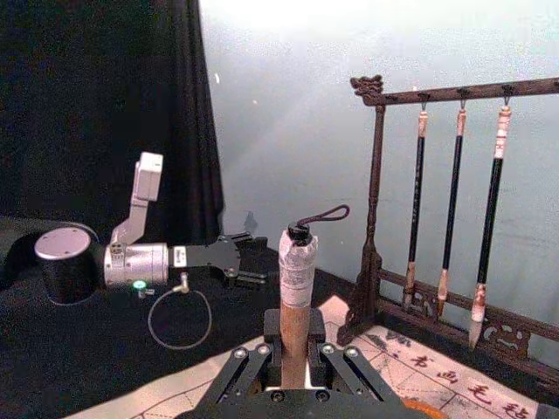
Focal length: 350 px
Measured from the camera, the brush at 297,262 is 11.8 centimeters away.
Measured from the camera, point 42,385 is 41.6 centimeters away.
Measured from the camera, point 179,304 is 61.6 centimeters away.
